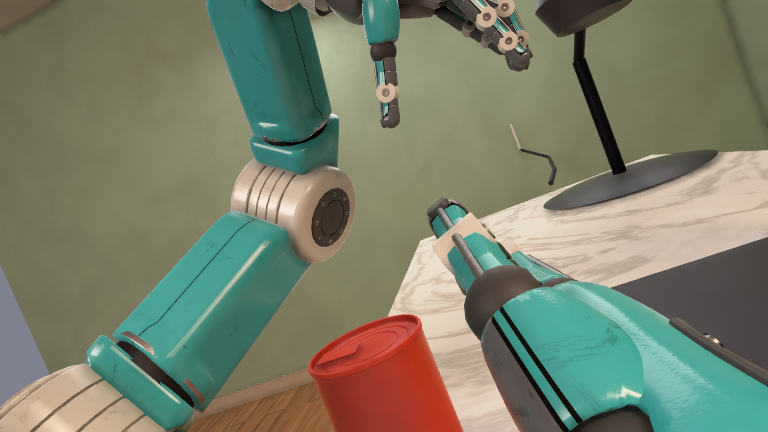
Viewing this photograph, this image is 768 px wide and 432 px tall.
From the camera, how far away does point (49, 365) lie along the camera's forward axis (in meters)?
3.015

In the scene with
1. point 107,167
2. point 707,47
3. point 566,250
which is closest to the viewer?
point 566,250

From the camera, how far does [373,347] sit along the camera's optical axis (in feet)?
0.813

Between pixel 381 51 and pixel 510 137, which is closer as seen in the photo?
pixel 381 51

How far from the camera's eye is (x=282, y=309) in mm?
2707

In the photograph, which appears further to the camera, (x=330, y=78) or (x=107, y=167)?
(x=107, y=167)

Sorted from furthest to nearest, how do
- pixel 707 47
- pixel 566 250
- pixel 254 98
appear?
pixel 707 47 → pixel 566 250 → pixel 254 98

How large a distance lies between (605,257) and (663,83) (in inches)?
86.59

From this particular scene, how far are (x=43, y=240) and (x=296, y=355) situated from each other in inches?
71.64

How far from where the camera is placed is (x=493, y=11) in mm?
233

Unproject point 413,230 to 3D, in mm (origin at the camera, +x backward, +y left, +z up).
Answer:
(-2528, -166, -82)

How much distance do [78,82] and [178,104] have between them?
67.2 cm

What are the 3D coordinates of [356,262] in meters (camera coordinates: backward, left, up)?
(-2.602, 0.159, -0.270)

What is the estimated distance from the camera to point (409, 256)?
100.37 inches

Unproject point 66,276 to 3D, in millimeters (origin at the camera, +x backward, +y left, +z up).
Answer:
(-2913, 2061, -393)

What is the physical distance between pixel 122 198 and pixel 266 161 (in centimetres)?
287.2

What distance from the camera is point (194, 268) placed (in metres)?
0.318

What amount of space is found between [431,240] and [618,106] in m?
1.684

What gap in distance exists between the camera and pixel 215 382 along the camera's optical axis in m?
0.307

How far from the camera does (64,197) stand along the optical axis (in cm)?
284.7

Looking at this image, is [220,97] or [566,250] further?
[220,97]

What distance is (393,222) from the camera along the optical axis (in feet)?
8.335

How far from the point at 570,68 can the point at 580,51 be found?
162.4 centimetres
